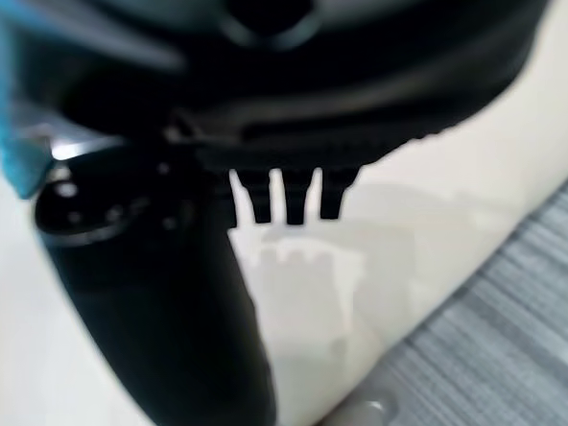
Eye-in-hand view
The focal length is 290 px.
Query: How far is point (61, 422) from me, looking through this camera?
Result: about 26.6 cm
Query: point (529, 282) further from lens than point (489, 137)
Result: yes
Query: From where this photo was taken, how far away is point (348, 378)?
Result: about 23.9 cm
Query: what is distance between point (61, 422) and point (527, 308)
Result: about 68.2 cm
